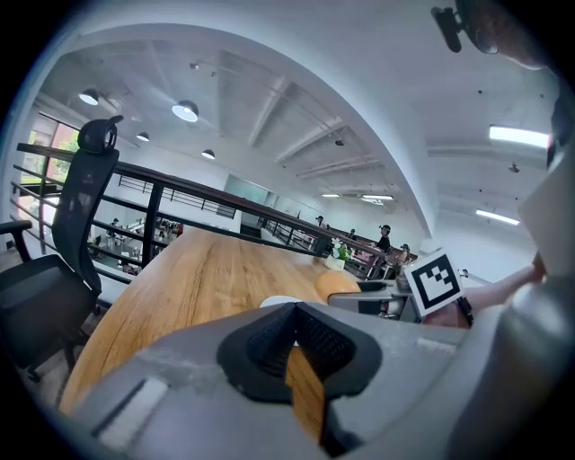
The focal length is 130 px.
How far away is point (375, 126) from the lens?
109.1cm

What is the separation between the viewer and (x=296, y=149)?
13.661ft

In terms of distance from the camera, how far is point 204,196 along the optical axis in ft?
2.321

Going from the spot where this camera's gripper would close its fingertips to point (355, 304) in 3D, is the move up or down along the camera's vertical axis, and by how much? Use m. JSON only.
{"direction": "down", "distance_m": 0.052}

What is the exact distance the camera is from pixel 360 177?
4183 millimetres

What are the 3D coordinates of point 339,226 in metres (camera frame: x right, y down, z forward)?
(1.979, -0.180, 5.186)

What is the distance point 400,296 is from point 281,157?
5.869m

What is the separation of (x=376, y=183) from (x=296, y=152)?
9.829 feet

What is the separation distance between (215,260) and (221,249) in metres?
0.111

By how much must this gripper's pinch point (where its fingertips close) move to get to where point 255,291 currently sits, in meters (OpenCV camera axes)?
(-0.097, 0.106, 0.226)

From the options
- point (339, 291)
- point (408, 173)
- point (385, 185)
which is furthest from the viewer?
point (385, 185)

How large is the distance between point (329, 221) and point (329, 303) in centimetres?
543.9

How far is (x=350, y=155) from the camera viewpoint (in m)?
3.467

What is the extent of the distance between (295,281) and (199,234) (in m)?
0.482

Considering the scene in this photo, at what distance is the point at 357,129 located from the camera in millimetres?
1160

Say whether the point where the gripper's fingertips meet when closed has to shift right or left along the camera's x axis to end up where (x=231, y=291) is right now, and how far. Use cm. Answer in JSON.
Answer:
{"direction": "left", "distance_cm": 14.7}

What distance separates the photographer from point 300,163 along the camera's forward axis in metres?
5.087

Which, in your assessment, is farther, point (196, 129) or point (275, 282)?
point (196, 129)

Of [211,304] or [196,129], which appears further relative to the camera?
[196,129]

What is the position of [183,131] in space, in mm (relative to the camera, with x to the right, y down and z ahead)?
(-4091, -3882, 3747)

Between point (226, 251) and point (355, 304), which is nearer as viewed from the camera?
point (355, 304)

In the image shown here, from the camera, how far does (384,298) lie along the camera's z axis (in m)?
0.154

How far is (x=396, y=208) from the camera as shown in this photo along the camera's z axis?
436.3cm

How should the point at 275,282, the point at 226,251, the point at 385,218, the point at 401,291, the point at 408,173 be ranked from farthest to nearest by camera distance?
the point at 385,218 → the point at 408,173 → the point at 226,251 → the point at 275,282 → the point at 401,291

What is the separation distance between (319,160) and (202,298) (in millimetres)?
5091

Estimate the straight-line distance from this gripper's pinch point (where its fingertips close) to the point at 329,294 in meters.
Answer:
0.133

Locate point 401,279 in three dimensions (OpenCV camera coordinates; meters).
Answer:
(0.168, 0.073, 0.163)
